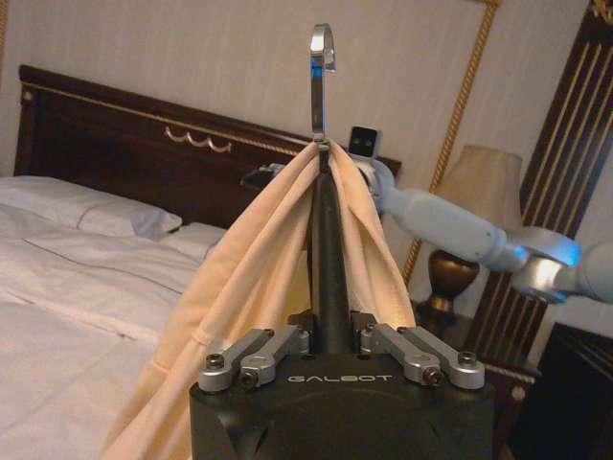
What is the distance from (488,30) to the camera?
66.19 inches

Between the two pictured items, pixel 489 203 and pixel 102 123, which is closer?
pixel 489 203

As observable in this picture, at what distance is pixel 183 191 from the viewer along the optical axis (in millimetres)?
1925

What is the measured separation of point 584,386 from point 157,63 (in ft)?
7.95

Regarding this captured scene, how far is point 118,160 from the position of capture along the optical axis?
1939 millimetres

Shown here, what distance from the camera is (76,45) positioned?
1925 millimetres

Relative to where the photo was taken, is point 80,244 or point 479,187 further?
point 479,187

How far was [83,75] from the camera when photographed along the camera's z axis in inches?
76.49

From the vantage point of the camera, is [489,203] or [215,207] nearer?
[489,203]

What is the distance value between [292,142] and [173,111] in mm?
613

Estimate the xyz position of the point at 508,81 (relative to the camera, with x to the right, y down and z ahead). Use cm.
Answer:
(91.7, -69.9, 171.3)

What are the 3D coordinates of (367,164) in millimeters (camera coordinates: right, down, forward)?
(88, -103, 555)

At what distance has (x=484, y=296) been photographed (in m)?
1.84

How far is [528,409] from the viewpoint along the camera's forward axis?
1815mm

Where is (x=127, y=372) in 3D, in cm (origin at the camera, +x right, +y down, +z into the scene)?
(-35.0, 26.8, 73.1)

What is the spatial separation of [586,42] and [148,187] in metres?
2.14

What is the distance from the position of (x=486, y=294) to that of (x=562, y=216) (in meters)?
0.50

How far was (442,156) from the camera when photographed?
178.8 centimetres

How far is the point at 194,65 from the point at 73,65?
0.66 meters

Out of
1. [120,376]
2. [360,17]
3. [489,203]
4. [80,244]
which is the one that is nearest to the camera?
[120,376]

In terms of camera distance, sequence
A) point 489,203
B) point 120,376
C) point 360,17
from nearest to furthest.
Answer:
point 120,376 → point 489,203 → point 360,17

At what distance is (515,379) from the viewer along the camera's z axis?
1333 millimetres

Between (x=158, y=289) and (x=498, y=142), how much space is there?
1.61m
